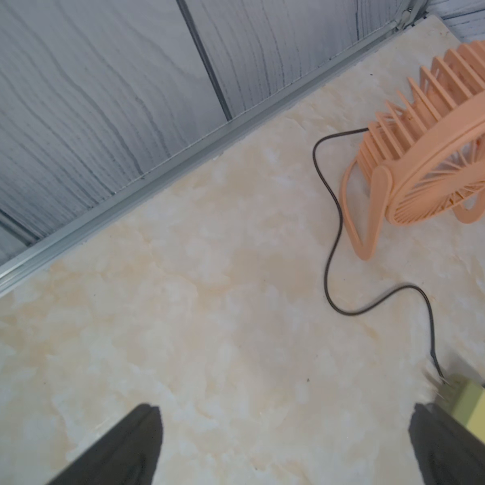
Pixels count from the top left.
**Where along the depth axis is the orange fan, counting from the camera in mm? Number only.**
162

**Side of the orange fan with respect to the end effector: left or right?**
right

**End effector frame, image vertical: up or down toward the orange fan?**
up

